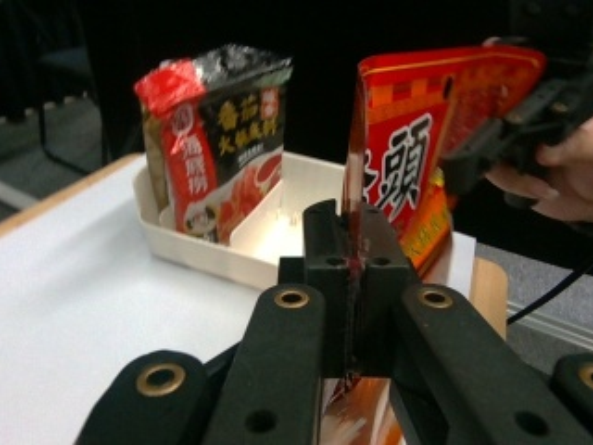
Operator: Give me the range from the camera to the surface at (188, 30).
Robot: Its depth is about 1.242 m.
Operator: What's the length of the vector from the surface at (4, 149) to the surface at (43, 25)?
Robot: Looks like 0.659 m.
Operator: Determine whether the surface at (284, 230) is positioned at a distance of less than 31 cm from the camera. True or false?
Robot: false
